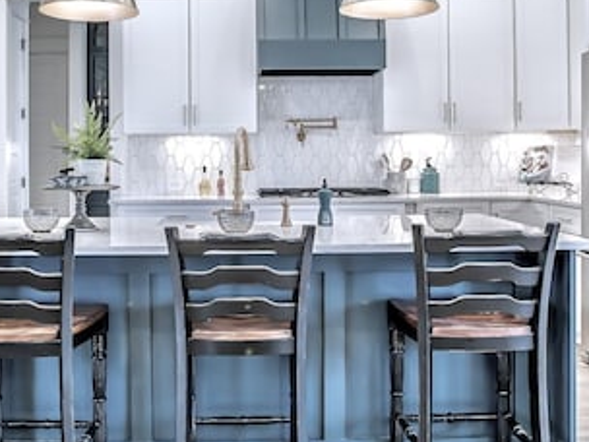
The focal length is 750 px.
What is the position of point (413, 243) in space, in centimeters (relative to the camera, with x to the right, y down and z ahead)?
(38, 7, 242)

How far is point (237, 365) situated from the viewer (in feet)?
9.15

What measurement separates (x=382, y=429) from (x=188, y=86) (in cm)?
317

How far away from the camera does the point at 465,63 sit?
546 cm

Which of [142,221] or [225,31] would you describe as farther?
[225,31]

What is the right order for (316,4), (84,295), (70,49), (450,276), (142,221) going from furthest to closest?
(70,49), (316,4), (142,221), (84,295), (450,276)

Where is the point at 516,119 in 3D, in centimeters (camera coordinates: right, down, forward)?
(160, -74, 548)

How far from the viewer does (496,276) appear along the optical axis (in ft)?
7.77

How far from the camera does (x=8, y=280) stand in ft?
7.23

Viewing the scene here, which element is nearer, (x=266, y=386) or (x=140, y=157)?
(x=266, y=386)

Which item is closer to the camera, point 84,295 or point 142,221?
point 84,295

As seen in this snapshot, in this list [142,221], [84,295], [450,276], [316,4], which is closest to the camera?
[450,276]

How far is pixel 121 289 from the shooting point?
274 cm

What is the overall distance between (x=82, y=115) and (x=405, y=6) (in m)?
4.48

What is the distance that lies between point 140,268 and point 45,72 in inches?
202

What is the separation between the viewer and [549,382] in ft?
9.22

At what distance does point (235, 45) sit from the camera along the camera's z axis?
530 centimetres

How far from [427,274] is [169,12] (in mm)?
3589

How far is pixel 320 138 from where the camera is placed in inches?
227

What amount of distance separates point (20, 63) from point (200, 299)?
13.1 ft

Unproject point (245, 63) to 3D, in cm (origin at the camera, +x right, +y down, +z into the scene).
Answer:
(-36, -114, 532)

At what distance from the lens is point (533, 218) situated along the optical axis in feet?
17.4

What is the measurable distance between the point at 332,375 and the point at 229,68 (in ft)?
10.0
